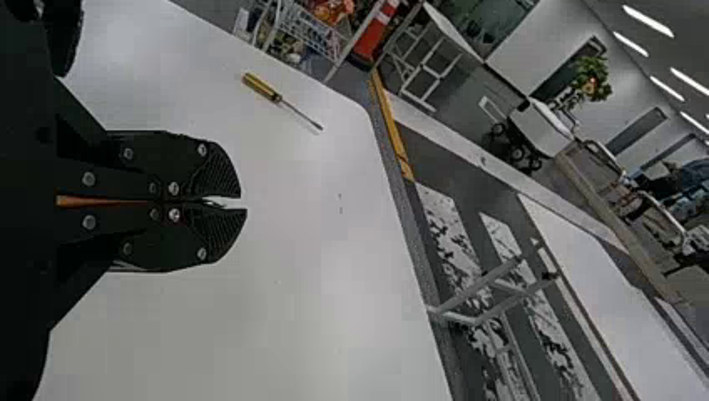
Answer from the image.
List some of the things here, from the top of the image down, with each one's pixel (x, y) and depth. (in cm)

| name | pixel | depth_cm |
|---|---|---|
| orange traffic cone | [368, 42] | 333.4 |
| white cart | [335, 44] | 141.7 |
| yellow screwdriver | [251, 81] | 69.1 |
| green potted plant | [591, 84] | 614.3 |
| white table | [316, 298] | 46.4 |
| white table | [649, 355] | 104.6 |

